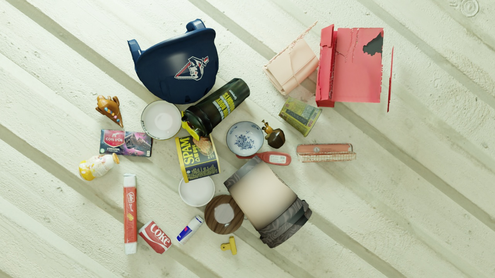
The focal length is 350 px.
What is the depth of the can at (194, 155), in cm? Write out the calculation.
Opposite edges: (190, 135), (201, 177)
Actual span ≈ 12.6 cm
Span in pixels = √((201 - 190)² + (177 - 135)²) = 43 px
Depth = focal length × actual span / span in pixels = 350 × 12.6 / 43 = 102.6 cm
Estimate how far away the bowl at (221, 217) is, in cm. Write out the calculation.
Opposite edges: (204, 214), (244, 214)
Actual span ≈ 12.1 cm
Span in pixels = 244 - 204 = 40 px
Depth = focal length × actual span / span in pixels = 350 × 12.1 / 40 = 105.9 cm
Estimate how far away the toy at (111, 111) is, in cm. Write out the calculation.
Opposite edges: (97, 96), (122, 127)
Actual span ≈ 11.6 cm
Span in pixels = √((122 - 97)² + (127 - 96)²) = 40 px
Depth = focal length × actual span / span in pixels = 350 × 11.6 / 40 = 101.5 cm
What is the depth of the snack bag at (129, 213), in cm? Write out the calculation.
Opposite edges: (129, 173), (130, 254)
Actual span ≈ 23.3 cm
Span in pixels = √((130 - 129)² + (254 - 173)²) = 81 px
Depth = focal length × actual span / span in pixels = 350 × 23.3 / 81 = 100.7 cm
